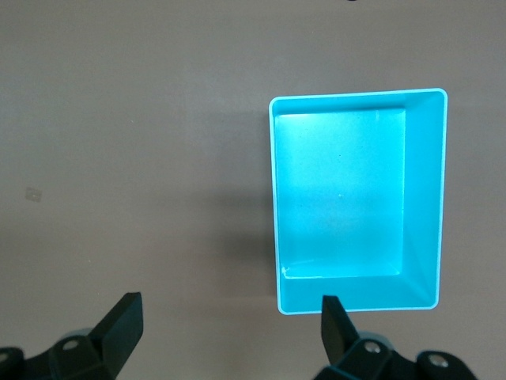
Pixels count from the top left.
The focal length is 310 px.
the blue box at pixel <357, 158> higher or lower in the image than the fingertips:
higher
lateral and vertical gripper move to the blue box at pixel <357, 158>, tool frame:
right 0.189 metres and up 0.073 metres
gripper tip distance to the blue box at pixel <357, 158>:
0.419 metres
